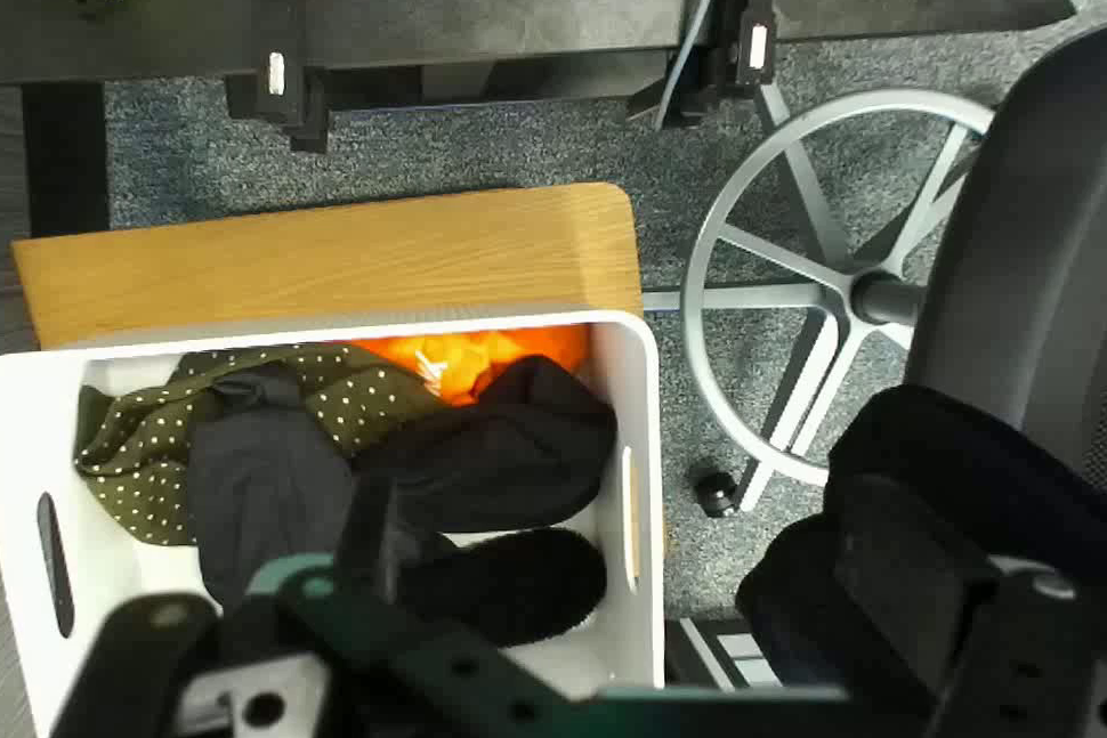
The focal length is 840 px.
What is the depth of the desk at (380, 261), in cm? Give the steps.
True span ~ 45.3 cm
Endpoints: (21, 282), (637, 247)
Apparent span = sqrt((637 - 21)**2 + (282 - 247)**2) = 617 px
Distance = focal length * true span / apparent span = 840 * 45.3 / 617 = 61.7 cm
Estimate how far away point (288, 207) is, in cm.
126.6
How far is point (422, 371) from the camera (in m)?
0.562
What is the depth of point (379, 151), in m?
1.247
